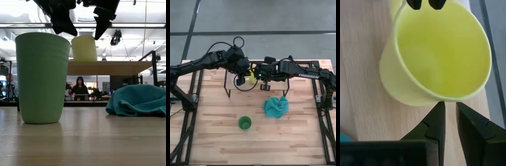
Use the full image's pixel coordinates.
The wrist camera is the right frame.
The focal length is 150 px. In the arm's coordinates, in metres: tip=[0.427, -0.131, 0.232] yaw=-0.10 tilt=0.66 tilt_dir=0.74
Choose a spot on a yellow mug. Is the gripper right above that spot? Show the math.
Yellow mug: pixel (440, 50)
Spot straight below the gripper: (413, 104)
Error right in the picture ~ 0.012 m
Error up in the picture ~ 0.058 m
Picture right, in the arm's axes = (cos(yaw), sin(yaw)) = (cos(-0.10), sin(-0.10)) = (0.995, -0.100)
Picture up, in the arm's axes = (-sin(yaw), cos(yaw)) = (0.100, 0.995)
Move = error right * picture right + error up * picture up = 0.012 * (0.995, -0.100) + 0.058 * (0.100, 0.995) = (0.018, 0.057) m
Goal = tip + move = (0.427, -0.131) + (0.018, 0.057) = (0.445, -0.074) m
Length of the move = sqrt(0.018**2 + 0.057**2) = 0.060 m
Lined up (within 0.02 m)? 0.060 >= 0.02, so no
